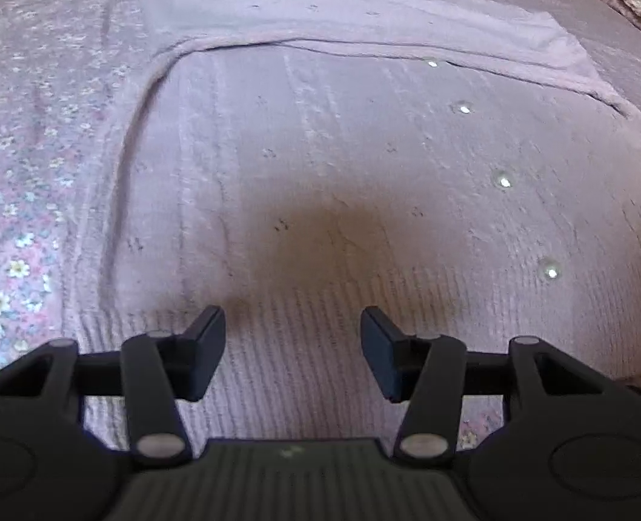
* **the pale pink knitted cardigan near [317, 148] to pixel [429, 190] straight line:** 7 centimeters
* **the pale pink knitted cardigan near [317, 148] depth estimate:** 25 centimeters
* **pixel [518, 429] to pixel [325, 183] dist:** 18 centimeters
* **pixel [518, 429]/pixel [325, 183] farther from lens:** pixel [325, 183]
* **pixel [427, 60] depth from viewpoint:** 33 centimeters
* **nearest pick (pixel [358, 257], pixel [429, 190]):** pixel [358, 257]
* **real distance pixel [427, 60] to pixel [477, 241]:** 19 centimeters
